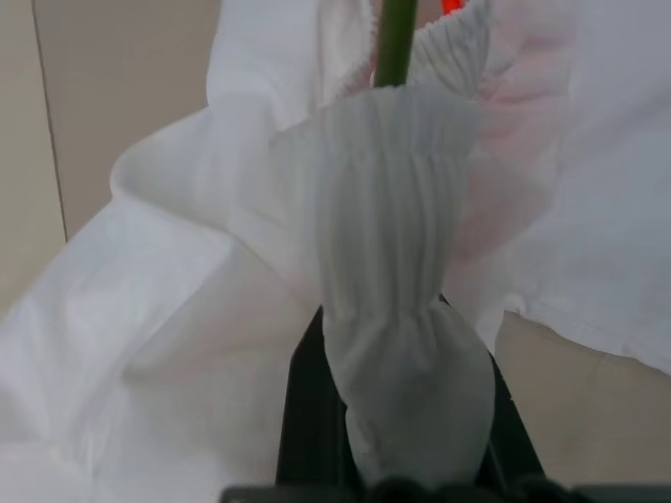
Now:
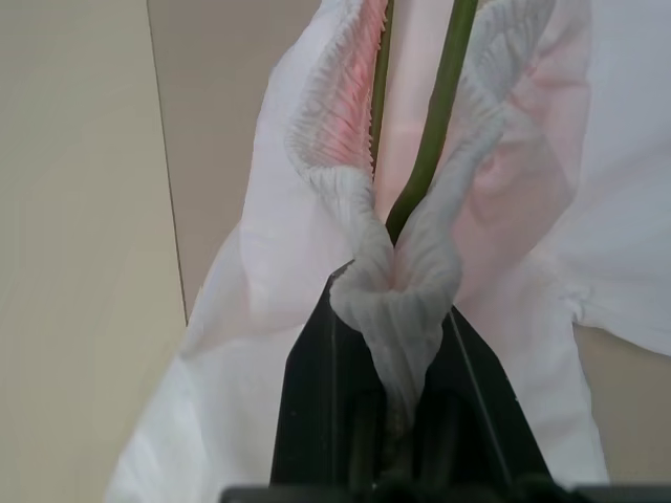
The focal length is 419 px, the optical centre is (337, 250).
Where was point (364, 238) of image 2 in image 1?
moved
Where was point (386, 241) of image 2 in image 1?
moved
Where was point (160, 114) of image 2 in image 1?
out of view
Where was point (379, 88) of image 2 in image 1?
out of view
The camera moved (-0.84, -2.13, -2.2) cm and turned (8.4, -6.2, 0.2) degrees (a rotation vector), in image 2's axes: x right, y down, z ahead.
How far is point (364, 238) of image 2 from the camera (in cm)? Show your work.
Match in image 1: it moved, so can't triangulate
Depth by eye ≈ 7.0 cm
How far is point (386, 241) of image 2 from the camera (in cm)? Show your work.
Match in image 1: it moved, so can't triangulate
Depth by eye ≈ 6.9 cm
